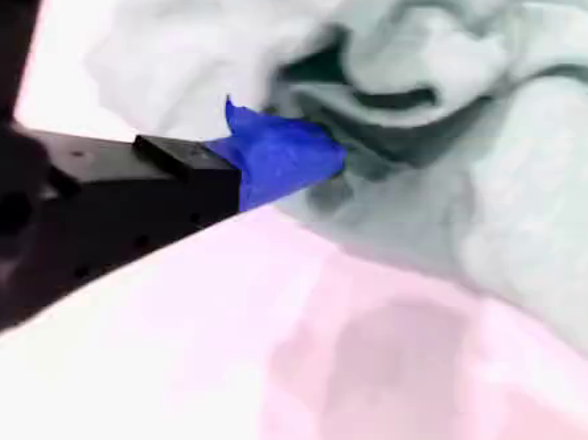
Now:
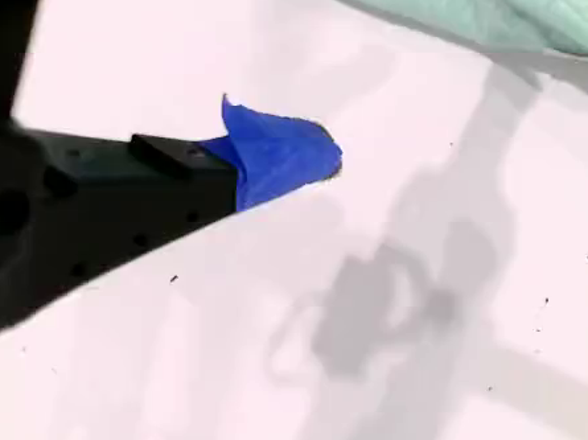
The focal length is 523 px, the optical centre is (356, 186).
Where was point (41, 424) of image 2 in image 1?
out of view
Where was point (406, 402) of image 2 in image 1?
out of view
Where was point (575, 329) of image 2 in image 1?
out of view
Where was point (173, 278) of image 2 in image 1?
out of view
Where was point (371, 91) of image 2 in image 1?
out of view
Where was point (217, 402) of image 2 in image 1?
out of view
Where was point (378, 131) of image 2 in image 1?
out of view
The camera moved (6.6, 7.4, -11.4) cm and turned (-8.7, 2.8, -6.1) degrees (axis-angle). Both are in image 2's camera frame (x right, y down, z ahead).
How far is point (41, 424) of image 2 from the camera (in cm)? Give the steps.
Match in image 1: out of view, so can't triangulate
Depth by eye ≈ 26.9 cm
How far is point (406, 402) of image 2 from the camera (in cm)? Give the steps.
Match in image 1: out of view, so can't triangulate
Depth by eye ≈ 17.8 cm
